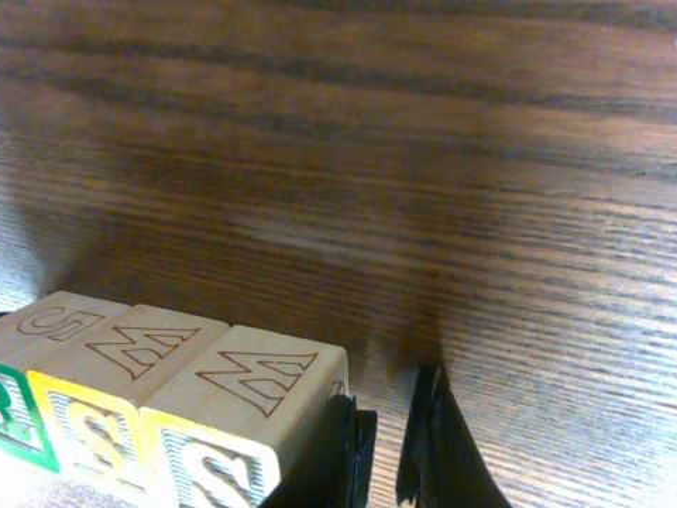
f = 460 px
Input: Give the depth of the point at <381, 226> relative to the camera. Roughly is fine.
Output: 3 inches
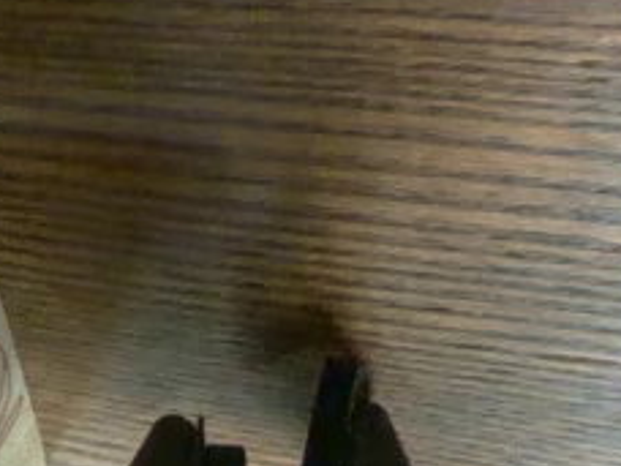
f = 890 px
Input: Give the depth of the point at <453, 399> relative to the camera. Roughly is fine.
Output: 4 inches
